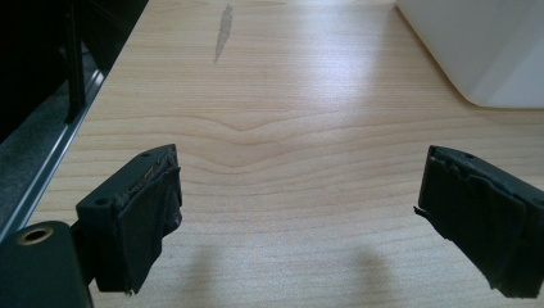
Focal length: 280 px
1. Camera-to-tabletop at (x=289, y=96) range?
17.5 centimetres
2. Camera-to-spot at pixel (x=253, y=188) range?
13.2 centimetres
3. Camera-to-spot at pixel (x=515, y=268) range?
6.3 centimetres
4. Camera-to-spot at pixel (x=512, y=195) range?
6.3 centimetres
